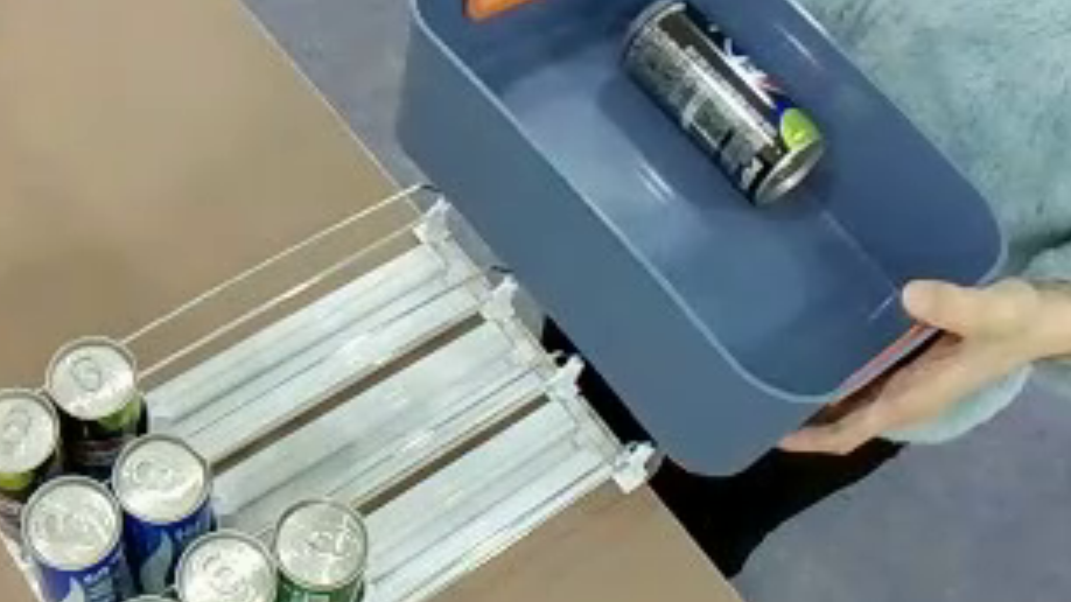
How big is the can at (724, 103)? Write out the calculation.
Real size ≈ 13.1 cm
Edge pixels: (639, 18), (800, 179)
Size in the image = √((800 − 639)² + (179 − 18)²) = 228 px
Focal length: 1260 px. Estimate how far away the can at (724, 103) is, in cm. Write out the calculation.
Depth = focal length × real size / size in the image = 1260 × 13.1 / 228 = 72.4 cm
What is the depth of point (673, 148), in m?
0.71
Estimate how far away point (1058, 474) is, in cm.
202.0
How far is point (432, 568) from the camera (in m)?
0.79
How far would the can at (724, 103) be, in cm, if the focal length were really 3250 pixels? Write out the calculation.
Depth = focal length × real size / size in the image = 3250 × 13.1 / 228 = 186.7 cm
